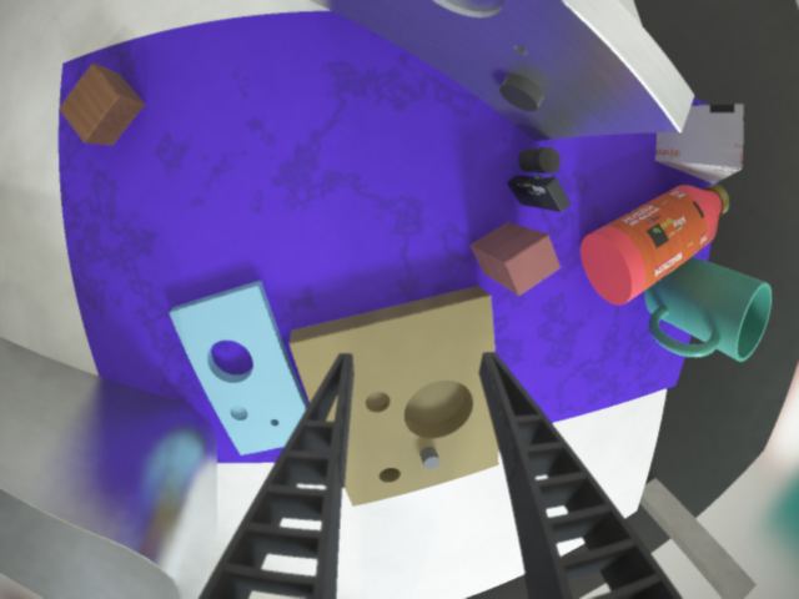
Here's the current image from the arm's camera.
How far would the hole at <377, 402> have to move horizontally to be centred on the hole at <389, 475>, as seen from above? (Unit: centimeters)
7.6 cm
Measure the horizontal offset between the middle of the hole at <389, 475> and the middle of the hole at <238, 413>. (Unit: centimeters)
12.7 cm
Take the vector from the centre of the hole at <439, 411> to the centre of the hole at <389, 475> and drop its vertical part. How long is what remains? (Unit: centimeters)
7.2 cm
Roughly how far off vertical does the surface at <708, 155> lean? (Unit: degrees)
0 degrees
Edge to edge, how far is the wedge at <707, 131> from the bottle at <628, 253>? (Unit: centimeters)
0.6 cm
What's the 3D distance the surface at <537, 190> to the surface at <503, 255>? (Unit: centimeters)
4.6 cm
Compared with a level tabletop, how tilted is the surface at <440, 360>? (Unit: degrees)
0 degrees
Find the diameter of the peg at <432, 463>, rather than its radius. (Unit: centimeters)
1.3 cm
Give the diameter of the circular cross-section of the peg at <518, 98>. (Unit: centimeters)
2.3 cm
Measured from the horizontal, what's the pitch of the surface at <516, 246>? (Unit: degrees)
89 degrees
